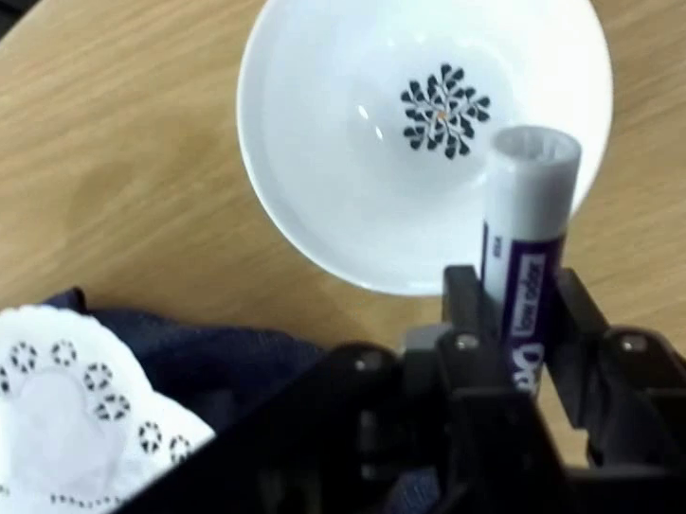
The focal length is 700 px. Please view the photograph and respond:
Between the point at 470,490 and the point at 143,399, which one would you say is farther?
the point at 143,399

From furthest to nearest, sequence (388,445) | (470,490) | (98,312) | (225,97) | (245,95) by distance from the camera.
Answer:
(98,312), (225,97), (245,95), (388,445), (470,490)

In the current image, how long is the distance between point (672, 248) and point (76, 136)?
12.28 inches

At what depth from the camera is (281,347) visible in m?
0.346

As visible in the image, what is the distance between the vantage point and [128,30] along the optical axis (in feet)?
1.211

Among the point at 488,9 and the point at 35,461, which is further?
the point at 35,461

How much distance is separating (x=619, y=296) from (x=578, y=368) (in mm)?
198

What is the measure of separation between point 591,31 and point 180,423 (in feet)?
0.756

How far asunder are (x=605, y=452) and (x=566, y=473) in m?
0.041

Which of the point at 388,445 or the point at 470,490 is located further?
the point at 388,445

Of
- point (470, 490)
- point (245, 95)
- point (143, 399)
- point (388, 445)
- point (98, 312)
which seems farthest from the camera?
point (98, 312)

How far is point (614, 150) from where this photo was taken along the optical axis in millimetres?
304

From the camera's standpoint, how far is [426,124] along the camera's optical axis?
321 mm

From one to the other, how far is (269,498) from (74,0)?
0.355 meters

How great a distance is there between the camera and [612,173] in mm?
306

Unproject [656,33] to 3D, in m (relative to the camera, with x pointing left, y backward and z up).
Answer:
(-0.135, -0.291, 0.097)

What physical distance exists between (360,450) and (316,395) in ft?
0.057

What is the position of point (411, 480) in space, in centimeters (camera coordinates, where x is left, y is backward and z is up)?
(-3.5, -34.9, -11.1)

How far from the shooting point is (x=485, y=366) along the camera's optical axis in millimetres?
120

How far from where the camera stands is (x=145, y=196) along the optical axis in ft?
1.255

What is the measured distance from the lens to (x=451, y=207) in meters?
0.312

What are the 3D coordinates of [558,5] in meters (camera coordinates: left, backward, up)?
(-0.083, -0.260, 0.097)

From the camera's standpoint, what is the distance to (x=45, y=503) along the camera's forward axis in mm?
319
